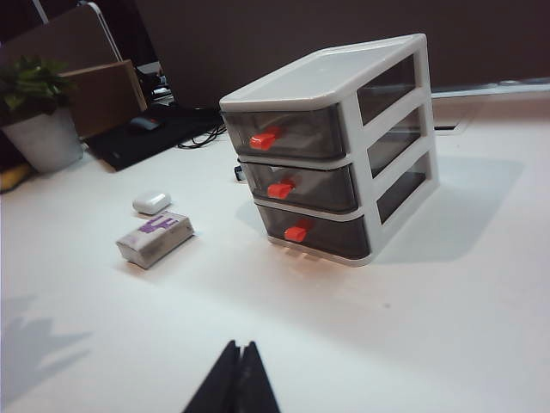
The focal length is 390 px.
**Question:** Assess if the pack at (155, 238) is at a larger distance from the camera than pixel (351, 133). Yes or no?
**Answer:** Yes

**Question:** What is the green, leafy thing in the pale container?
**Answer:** A potted plant.

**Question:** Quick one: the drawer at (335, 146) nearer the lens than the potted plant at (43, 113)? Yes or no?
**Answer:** Yes

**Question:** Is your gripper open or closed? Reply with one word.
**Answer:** Closed

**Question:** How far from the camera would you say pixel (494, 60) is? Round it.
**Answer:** 0.56 m

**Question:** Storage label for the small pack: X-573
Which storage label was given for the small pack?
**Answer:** The small pack's storage label is X-573.

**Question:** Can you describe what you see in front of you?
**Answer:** A white table holds a small plastic organizer with three dark, see-through drawers and red handles. To its left are a small white and purple pack and a rounded white case. Farther back there is a potted plant, a computer mouse on a black mat and a brown panel.

